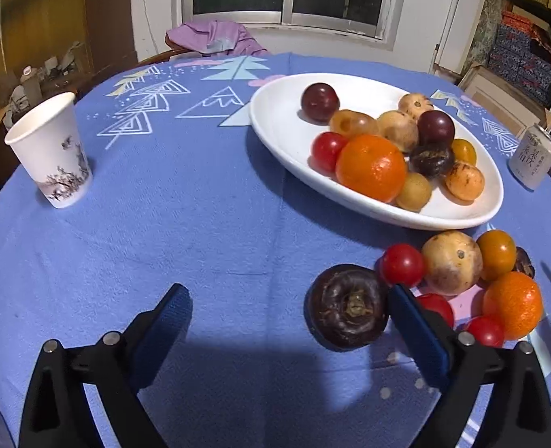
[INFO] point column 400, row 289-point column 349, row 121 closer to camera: Point column 400, row 289.
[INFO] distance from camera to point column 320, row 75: 269 millimeters.
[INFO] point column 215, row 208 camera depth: 170 millimeters.
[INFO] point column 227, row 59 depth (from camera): 395 millimeters.
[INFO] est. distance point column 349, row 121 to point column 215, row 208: 120 millimeters.
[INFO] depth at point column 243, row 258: 146 millimeters.
